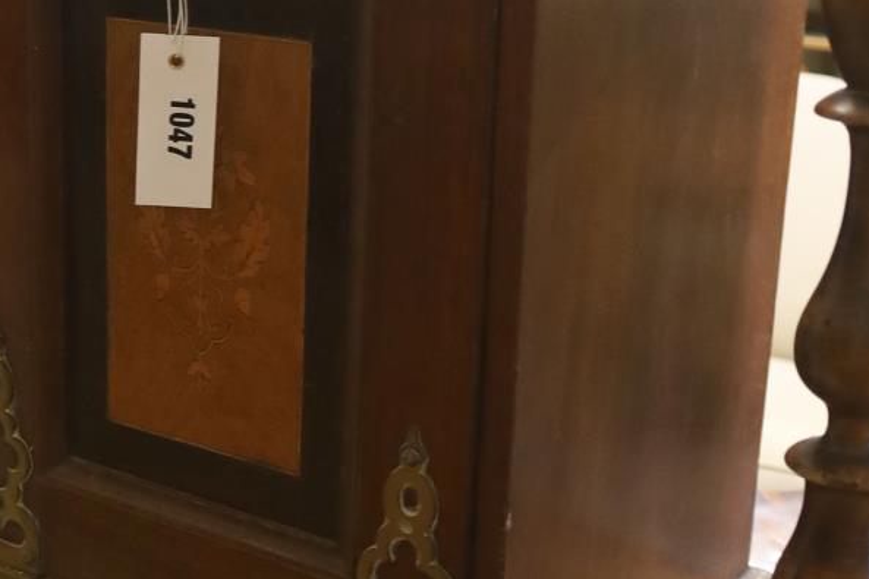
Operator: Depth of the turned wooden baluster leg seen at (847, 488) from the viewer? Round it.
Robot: 0.70 m.
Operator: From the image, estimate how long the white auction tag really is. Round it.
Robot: 0.05 m.
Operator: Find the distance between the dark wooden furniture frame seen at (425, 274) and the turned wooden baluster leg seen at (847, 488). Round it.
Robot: 0.15 m.
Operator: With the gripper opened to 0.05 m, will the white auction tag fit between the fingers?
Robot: Yes.
